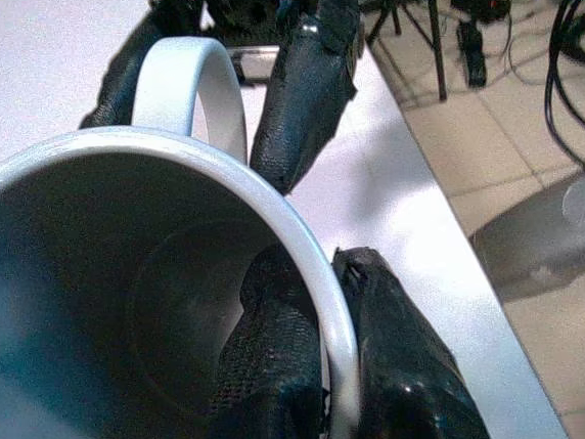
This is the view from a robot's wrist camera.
Measured from the camera, the farther of the spot at pixel (345, 416) and the spot at pixel (45, 425) is the spot at pixel (45, 425).
Measured from the camera, the farther of the spot at pixel (137, 152) and the spot at pixel (192, 323) is the spot at pixel (192, 323).
Measured from the camera, the farther of the spot at pixel (523, 437) and the spot at pixel (351, 68) is the spot at pixel (523, 437).
Seen from the camera, the spot at pixel (27, 415) lies at a depth of 9 centimeters.
Going straight from the spot at pixel (523, 437) to the spot at pixel (192, 323) covers 17 centimeters.
Measured point to point, the spot at pixel (27, 415) and the spot at pixel (137, 152) are 6 centimeters apart.
